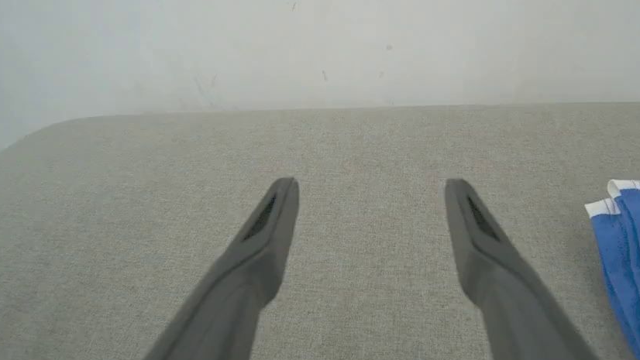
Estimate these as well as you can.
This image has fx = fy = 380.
In camera coordinates, point (140, 25) has a depth of 736 mm.
The camera is separated from point (91, 231) by 425 mm.
From where the picture was taken, point (537, 207) is about 333 mm away.
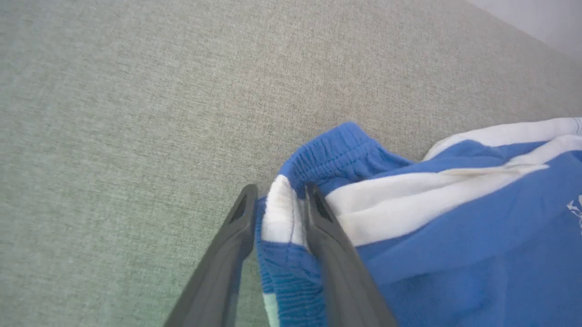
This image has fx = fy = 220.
In camera coordinates, point (365, 61) has a depth of 155 mm.
The camera is separated from point (119, 275) by 97 mm.
From where the picture was taken, point (139, 131) is about 113 mm away.
